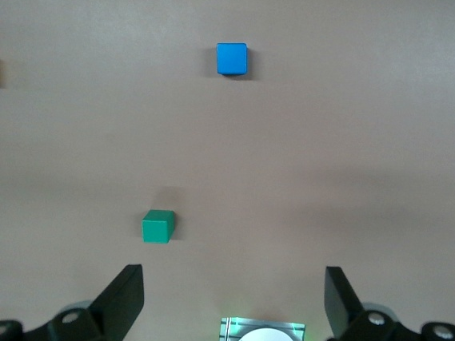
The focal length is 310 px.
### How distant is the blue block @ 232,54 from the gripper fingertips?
16.9in

